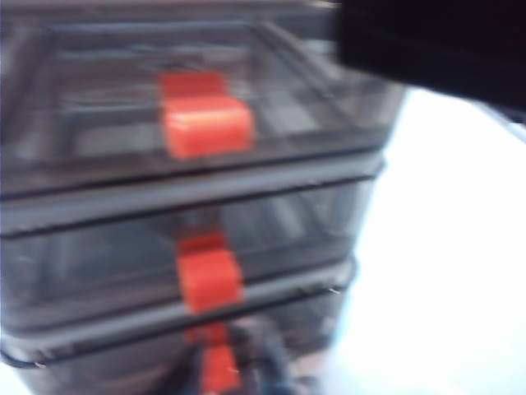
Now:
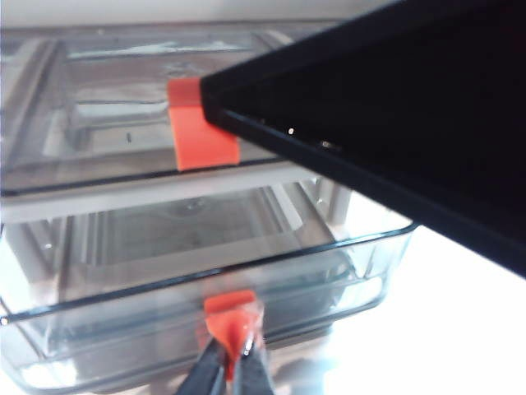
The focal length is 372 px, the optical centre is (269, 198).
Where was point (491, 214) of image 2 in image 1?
moved
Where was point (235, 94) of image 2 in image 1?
moved
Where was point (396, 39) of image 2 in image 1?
moved
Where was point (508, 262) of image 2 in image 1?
moved
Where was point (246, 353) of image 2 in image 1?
moved
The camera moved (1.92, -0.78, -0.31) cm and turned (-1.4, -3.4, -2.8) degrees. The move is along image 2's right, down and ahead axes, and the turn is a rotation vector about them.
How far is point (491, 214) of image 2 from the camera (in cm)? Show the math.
Match in image 1: it moved, so can't triangulate
Estimated depth: about 6.6 cm
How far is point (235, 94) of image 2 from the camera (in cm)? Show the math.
Match in image 1: it moved, so can't triangulate
Estimated depth: about 9.8 cm
